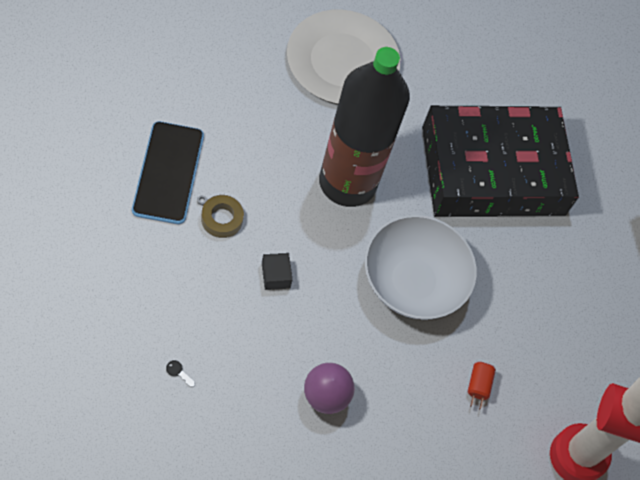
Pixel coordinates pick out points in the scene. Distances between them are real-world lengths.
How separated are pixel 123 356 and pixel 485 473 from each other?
0.502 metres

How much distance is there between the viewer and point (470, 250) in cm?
154.4

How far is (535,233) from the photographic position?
64.05 inches

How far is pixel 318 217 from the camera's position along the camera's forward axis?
1591 mm

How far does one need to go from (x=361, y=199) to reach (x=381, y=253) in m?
0.087

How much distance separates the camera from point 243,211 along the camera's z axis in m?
1.557

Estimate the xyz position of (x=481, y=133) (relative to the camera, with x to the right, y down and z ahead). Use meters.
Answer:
(0.237, -0.156, 1.618)

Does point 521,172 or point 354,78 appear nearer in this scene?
point 354,78

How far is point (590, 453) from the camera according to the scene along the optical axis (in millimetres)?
1397

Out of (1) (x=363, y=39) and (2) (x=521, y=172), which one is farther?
(1) (x=363, y=39)

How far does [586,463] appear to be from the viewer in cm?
142.7

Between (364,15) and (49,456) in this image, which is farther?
(364,15)

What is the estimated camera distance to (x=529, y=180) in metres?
1.593

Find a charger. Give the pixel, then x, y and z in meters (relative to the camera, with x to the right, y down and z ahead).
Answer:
(481,381), at (0.217, 0.190, 1.486)

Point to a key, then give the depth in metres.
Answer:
(178, 371), 1.458 metres

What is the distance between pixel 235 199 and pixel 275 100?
0.634ft

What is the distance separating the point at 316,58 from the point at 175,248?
0.391 m

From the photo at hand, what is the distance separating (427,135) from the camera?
5.409 ft

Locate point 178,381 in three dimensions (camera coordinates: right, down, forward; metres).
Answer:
(-0.186, 0.186, 1.455)
